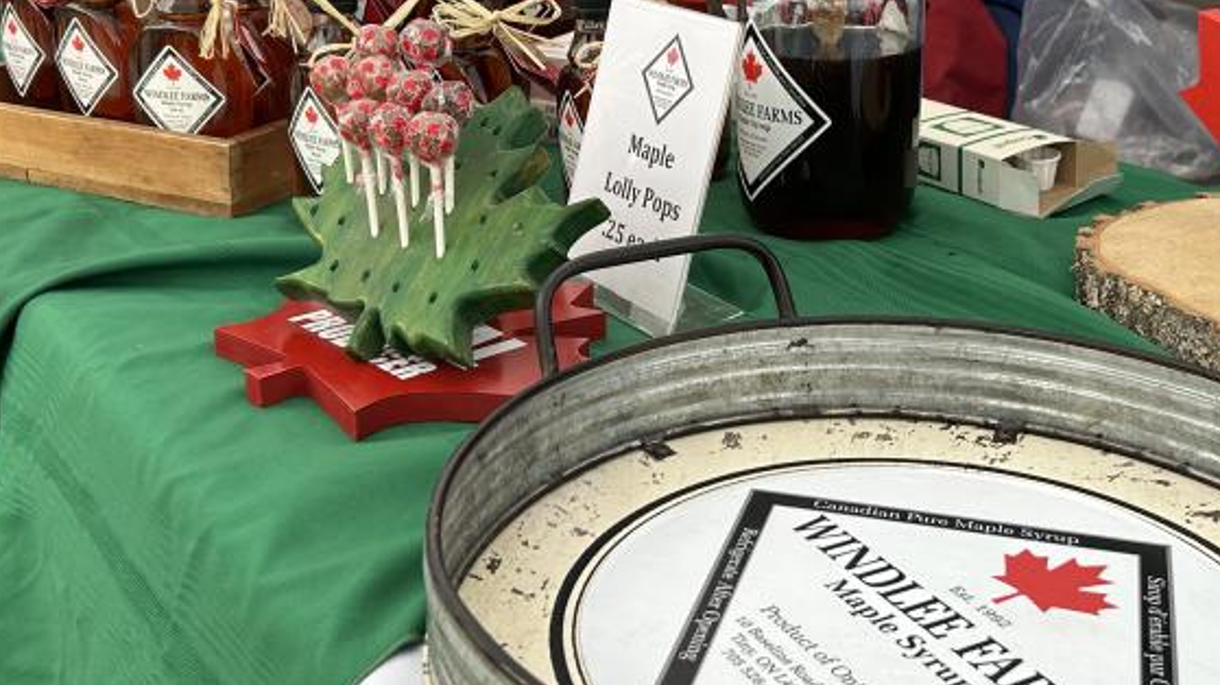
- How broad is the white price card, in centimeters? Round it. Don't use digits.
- Nine centimetres
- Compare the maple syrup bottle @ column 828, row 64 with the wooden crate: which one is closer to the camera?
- The maple syrup bottle
